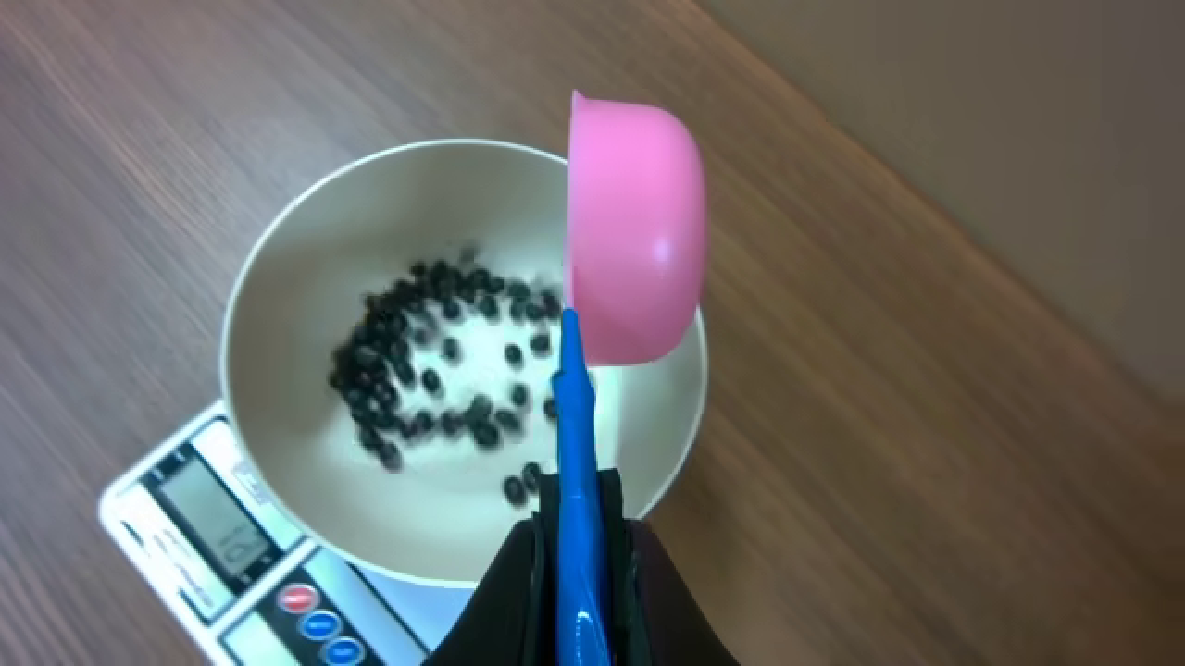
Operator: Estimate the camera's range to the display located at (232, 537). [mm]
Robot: about 248 millimetres
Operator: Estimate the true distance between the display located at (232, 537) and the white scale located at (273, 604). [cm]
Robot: about 3.3 centimetres
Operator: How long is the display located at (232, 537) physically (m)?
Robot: about 0.050 metres
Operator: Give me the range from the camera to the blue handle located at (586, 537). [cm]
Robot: about 7.7 centimetres
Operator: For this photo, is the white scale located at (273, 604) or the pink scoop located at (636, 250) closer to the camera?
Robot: the pink scoop
